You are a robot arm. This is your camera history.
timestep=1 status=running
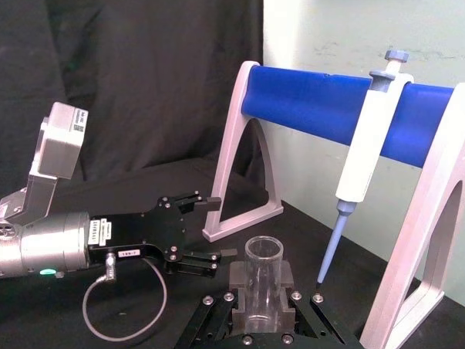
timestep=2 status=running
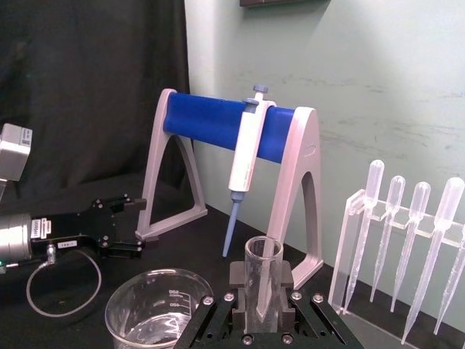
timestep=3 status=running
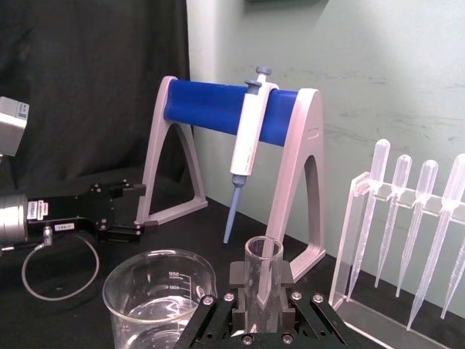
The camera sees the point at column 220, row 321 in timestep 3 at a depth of 4.7 in.
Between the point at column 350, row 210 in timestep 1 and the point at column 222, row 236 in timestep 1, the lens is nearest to the point at column 350, row 210 in timestep 1.
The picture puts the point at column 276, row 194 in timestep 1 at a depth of 22.2 in.
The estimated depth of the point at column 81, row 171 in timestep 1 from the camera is 27.0 in.
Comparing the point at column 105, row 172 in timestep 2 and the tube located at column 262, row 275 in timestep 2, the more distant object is the point at column 105, row 172 in timestep 2.
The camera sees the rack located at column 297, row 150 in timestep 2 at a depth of 14.2 in.
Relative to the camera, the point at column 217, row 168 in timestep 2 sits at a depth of 44.8 in.
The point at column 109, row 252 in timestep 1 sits 11.8 in from the camera.
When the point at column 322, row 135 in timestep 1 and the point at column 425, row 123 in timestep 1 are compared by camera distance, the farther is the point at column 322, row 135 in timestep 1.
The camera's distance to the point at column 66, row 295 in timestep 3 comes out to 15.9 in.
